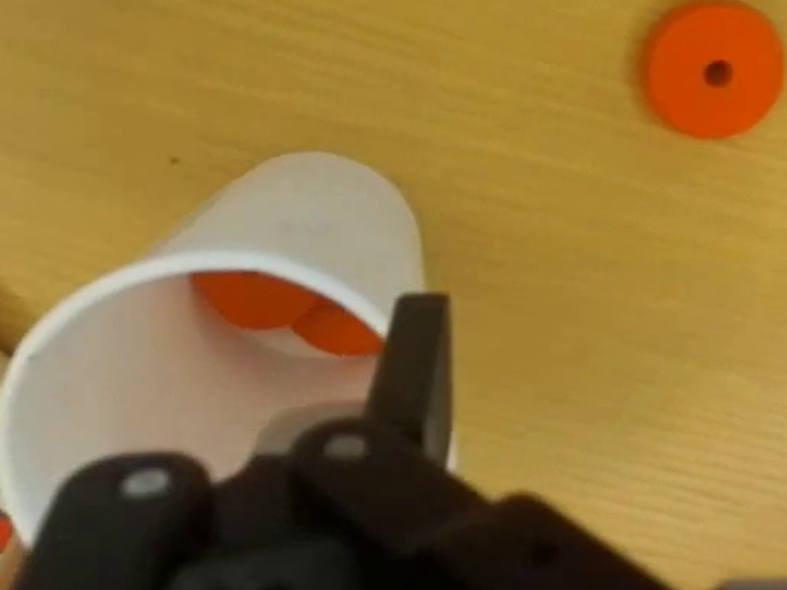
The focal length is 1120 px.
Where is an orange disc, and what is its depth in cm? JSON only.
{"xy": [711, 46], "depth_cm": 29.2}
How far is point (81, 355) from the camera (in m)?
0.228
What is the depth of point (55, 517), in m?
0.102
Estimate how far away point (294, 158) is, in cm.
30.2
